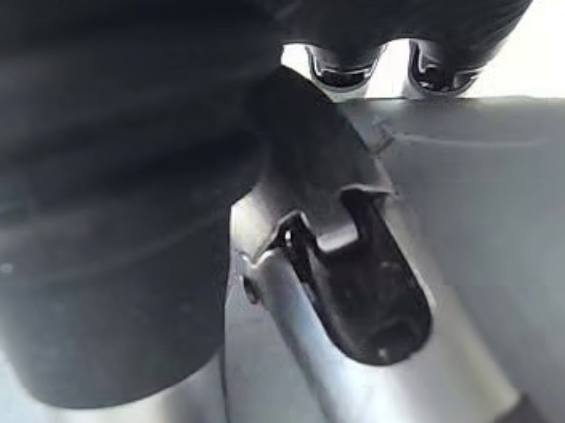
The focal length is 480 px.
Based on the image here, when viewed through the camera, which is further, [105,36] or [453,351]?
[453,351]

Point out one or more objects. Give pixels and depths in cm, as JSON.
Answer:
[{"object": "cup", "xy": [493, 260], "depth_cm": 9.0}]

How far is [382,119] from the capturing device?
0.10 m

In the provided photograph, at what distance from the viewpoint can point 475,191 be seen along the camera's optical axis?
0.09m

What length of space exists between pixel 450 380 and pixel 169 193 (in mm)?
46

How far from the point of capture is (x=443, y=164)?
9.4 centimetres

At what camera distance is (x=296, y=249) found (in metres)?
0.07

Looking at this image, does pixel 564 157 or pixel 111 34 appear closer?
pixel 111 34

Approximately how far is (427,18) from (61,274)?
7.4 cm

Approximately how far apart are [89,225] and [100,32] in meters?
0.02

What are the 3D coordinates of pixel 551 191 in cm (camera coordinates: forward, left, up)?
(9.4, -4.8, 0.3)

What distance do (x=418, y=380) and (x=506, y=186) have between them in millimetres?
44

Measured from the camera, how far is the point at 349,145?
0.07 meters

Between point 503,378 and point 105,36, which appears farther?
point 503,378

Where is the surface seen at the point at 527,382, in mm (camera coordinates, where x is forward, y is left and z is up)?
(86, -42, -30)

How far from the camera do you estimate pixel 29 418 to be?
0.07m

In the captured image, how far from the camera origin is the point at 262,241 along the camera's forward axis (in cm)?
6.9

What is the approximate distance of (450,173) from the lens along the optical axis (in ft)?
0.30
